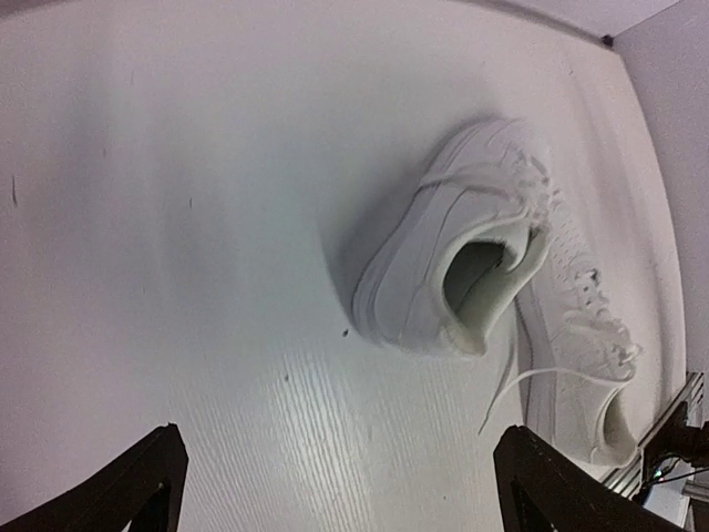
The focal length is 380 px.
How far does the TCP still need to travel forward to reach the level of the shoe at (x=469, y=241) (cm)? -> Roughly 15.8 cm.
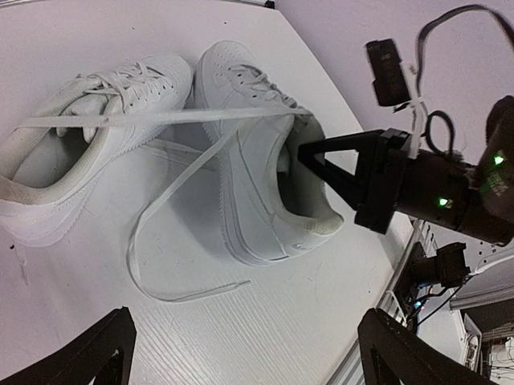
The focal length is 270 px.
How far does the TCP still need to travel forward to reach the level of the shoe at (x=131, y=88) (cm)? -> Roughly 15.6 cm.
